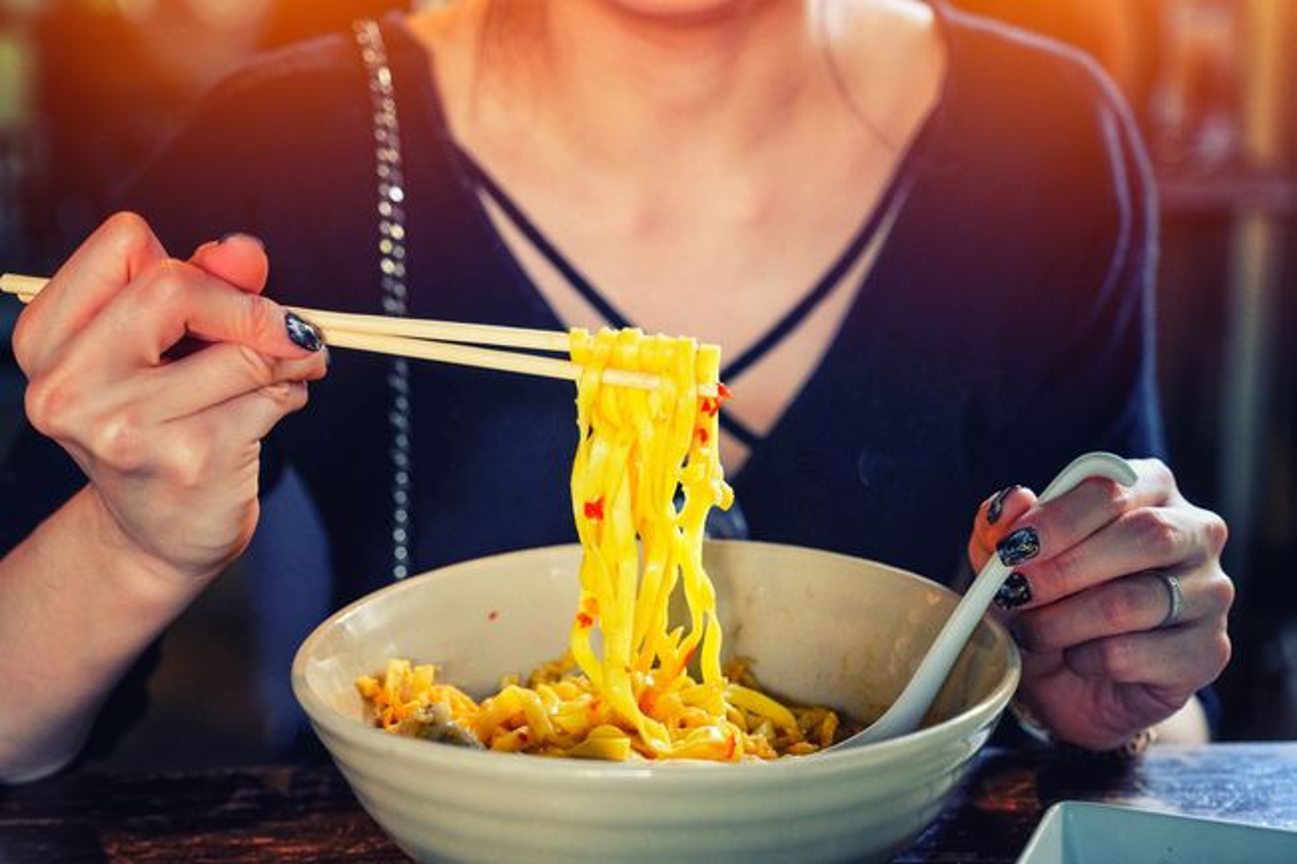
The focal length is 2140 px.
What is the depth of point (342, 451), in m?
0.928
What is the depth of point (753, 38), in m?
0.931
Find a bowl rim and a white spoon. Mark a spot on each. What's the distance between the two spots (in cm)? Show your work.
Bowl rim: at (639, 769), depth ≈ 55.1 cm
White spoon: at (972, 613), depth ≈ 65.0 cm
Offset in the image plane ≈ 10.6 cm
Depth offset = 65.0 - 55.1 = 9.9 cm
Total distance = √(offset in the image plane² + depth offset²) = √(10.6² + 9.9²) = 14.5 cm
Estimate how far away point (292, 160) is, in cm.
92.2
